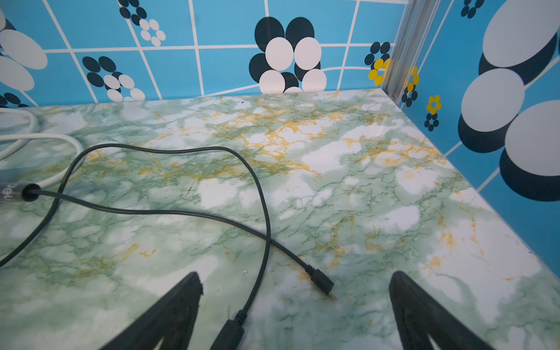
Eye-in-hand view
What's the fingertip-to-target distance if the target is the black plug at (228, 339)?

Approximately 3.4 in.

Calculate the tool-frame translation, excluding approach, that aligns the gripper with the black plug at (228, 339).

1.8 in to the left, then 2.8 in down.

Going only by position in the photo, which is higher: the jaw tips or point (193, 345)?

The jaw tips.

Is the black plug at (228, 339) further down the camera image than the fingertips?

Yes.

